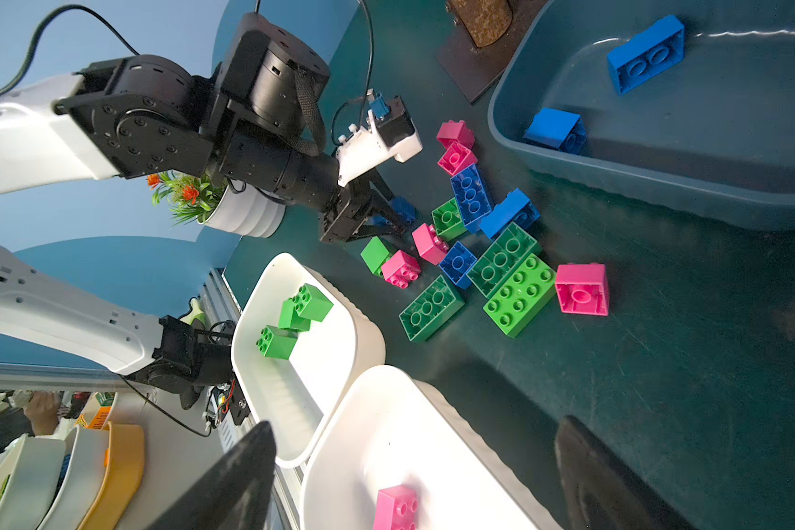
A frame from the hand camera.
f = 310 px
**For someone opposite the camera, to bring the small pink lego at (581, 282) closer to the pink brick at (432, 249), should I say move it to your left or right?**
right

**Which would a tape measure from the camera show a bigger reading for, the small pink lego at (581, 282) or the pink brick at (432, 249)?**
the pink brick

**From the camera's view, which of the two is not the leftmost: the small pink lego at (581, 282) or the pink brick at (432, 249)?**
the small pink lego

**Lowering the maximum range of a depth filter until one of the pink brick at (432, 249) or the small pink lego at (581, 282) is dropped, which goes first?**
the pink brick

